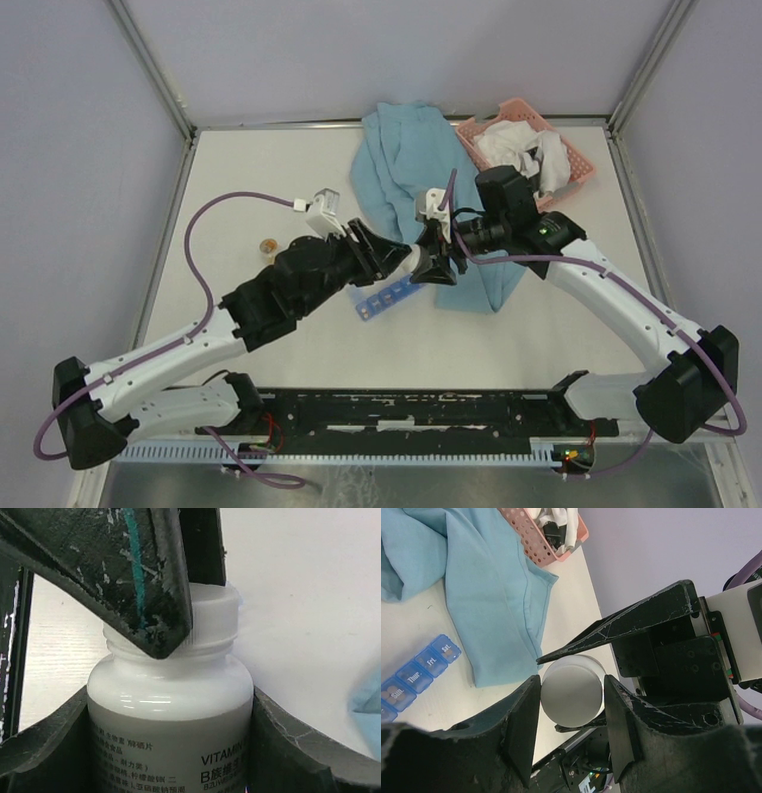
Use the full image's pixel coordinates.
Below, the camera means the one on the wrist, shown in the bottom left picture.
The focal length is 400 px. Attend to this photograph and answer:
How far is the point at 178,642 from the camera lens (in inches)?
3.62

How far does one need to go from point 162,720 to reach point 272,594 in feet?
1.076

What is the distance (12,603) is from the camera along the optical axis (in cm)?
39.7

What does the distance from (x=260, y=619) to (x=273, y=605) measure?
2.1 cm

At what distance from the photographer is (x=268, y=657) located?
387mm

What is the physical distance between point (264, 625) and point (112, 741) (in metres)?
0.309

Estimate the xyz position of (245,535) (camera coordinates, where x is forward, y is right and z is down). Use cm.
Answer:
(42.0, 5.8, -12.2)

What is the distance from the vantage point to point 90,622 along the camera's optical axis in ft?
1.293

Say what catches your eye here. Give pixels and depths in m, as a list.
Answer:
- cap [212, 614]: 0.100 m

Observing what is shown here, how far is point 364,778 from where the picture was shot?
0.065 meters

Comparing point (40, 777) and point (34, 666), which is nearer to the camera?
point (40, 777)

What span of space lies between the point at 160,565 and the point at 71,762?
0.178ft

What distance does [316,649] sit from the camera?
0.390m

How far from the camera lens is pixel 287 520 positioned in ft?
1.396

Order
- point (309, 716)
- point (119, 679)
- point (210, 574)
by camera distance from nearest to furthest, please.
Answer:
point (119, 679), point (210, 574), point (309, 716)

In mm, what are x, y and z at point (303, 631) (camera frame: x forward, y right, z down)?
(394, 112, -19)

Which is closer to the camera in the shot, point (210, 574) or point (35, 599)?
point (210, 574)

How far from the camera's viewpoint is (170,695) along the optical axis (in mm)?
98
